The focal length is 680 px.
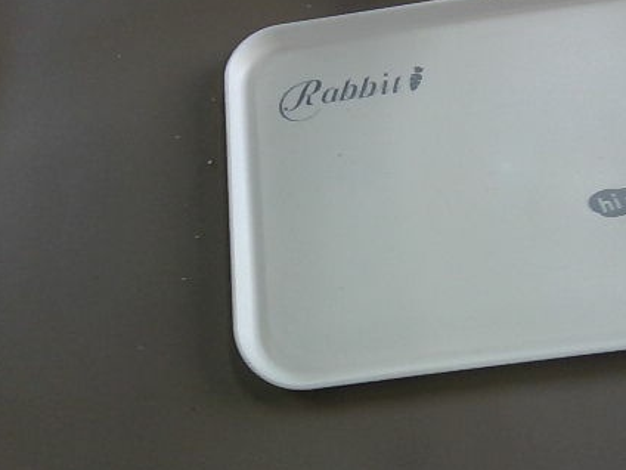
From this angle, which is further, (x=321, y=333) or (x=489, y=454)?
(x=321, y=333)

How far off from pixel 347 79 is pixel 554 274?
0.552 feet

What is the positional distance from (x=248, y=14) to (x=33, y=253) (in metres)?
0.20

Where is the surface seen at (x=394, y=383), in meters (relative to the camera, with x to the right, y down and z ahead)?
(0.039, 0.071, 0.324)

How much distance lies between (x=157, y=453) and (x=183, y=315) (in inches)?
2.74

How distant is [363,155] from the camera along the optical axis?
38.2 centimetres

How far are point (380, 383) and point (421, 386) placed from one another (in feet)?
0.07

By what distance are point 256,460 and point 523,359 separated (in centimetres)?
13.3

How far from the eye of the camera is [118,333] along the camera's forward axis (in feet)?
1.21

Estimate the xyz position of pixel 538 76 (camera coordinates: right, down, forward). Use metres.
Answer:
(0.128, -0.090, 0.380)

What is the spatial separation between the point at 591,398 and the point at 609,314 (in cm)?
4.1

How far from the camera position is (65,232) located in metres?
0.40

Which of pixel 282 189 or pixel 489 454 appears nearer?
pixel 489 454

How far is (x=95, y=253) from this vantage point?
1.292 ft

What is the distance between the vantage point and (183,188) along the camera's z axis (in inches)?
15.75

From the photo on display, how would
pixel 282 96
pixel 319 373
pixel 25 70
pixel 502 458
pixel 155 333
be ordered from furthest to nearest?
pixel 25 70, pixel 282 96, pixel 155 333, pixel 319 373, pixel 502 458

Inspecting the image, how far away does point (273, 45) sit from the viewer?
1.412ft

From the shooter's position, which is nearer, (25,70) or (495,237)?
(495,237)

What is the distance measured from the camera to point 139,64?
1.475 ft

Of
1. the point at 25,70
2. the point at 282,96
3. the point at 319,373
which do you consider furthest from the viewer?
the point at 25,70

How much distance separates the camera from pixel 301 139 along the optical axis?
0.40 meters

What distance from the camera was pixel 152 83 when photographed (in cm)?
44.0

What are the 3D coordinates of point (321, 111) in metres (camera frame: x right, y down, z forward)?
(0.005, -0.073, 0.401)
